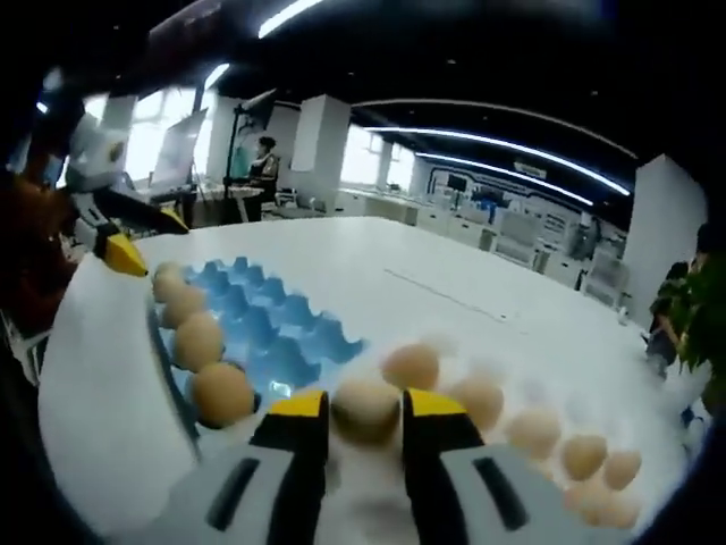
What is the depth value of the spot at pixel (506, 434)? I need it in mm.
Roughly 110 millimetres from the viewpoint.
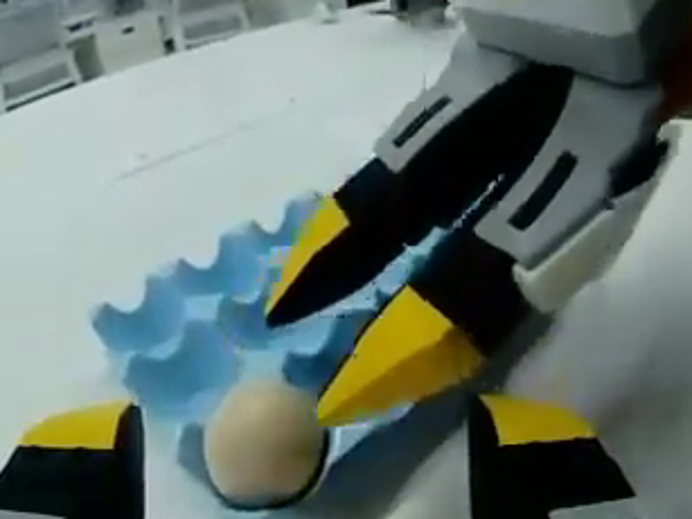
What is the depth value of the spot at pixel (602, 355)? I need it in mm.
Roughly 209 millimetres from the viewpoint.
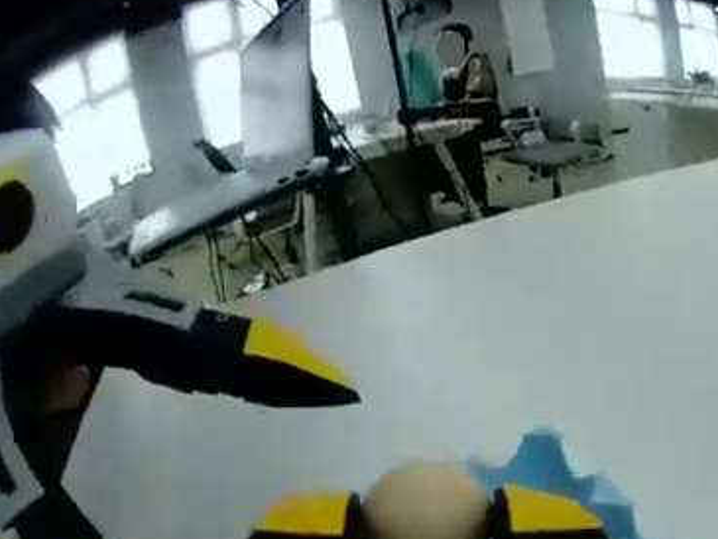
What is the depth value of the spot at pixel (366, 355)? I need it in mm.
Roughly 310 millimetres from the viewpoint.
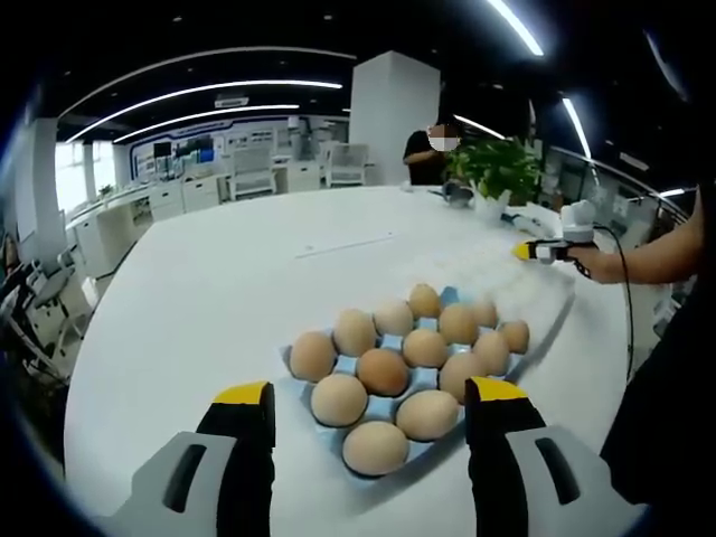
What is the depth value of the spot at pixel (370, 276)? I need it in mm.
Roughly 391 millimetres from the viewpoint.
